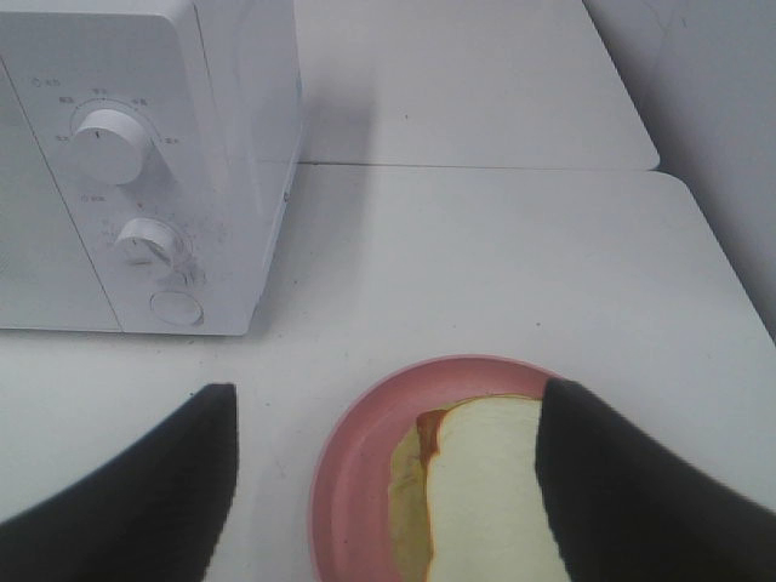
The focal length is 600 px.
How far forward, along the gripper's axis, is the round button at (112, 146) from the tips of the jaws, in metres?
0.220
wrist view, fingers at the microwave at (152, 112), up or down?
up
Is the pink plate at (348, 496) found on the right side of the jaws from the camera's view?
no
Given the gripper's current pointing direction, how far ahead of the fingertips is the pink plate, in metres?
0.199
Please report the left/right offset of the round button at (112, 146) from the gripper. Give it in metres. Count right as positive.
-0.138
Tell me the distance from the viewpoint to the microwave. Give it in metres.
0.320
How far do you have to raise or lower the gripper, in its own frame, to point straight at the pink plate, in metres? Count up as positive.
-0.193
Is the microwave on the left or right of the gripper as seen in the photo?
left
